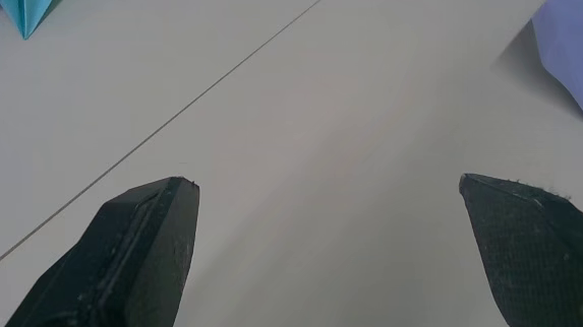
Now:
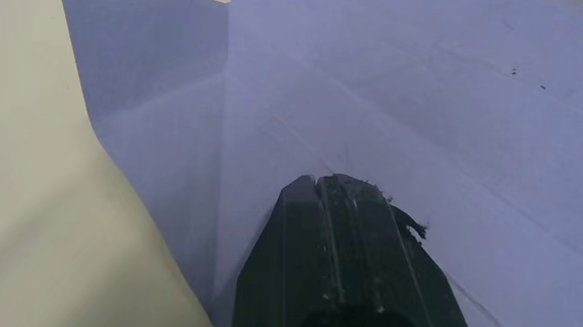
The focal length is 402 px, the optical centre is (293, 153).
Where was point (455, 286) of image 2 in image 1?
out of view
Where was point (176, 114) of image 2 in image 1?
[547, 67]
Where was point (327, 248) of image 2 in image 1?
on the gripper
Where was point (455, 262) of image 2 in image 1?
out of view
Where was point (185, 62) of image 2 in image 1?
[546, 44]
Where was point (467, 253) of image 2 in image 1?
out of view
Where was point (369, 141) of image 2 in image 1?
out of view
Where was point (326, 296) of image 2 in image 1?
on the gripper
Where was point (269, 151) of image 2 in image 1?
out of view
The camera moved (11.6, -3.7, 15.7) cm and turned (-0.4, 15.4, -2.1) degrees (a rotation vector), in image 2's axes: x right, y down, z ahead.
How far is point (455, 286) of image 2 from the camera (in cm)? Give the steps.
Match in image 1: out of view, so can't triangulate
Depth by eye ≈ 8.3 cm
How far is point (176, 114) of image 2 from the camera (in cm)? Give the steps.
Match in image 1: (547, 67)
Lens distortion: small
Without the rotation = (547, 67) rotated by (0.4, -15.4, 2.1) degrees = (418, 81)
Parallax in x = 418 − 176 = 242 px
Pixels from centre = 418 − 293 = 125 px
Depth = (focal length × move right − pixels from centre × move ahead) ÷ parallax = (402 × 11.6 − 125 × 15.7) ÷ 242 = (4663.2 − 1962.5) ÷ 242 = 2700.7 ÷ 242 = 11.2 cm
